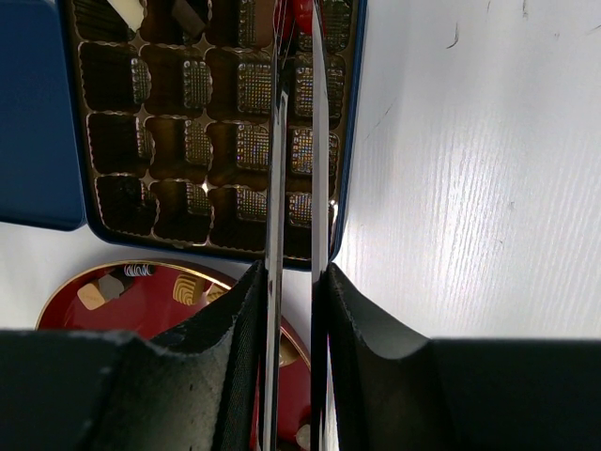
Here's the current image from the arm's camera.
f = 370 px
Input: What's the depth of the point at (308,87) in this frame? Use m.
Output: The camera is 0.253 metres from the point at (308,87).
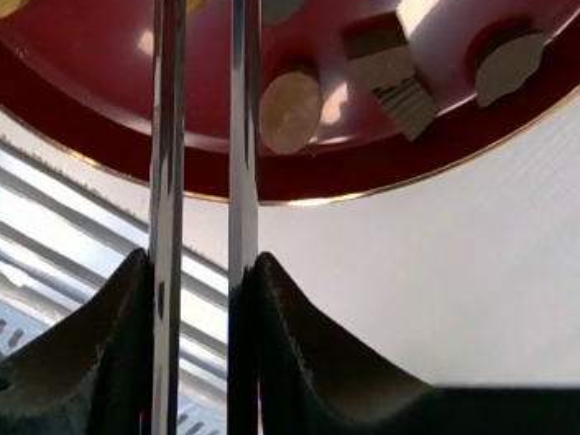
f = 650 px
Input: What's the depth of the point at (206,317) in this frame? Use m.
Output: The camera is 0.344 metres from the point at (206,317).
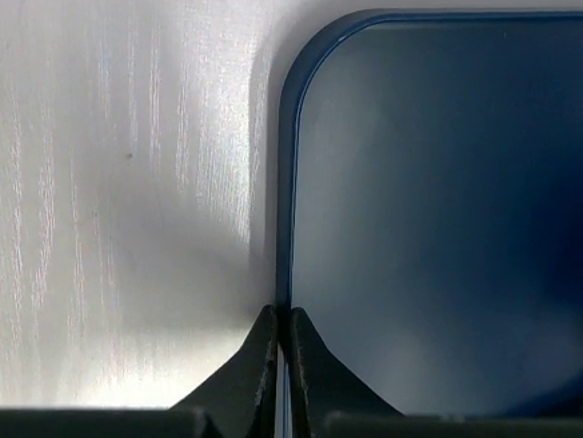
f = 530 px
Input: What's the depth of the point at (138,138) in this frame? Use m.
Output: The camera is 0.116 metres from the point at (138,138).
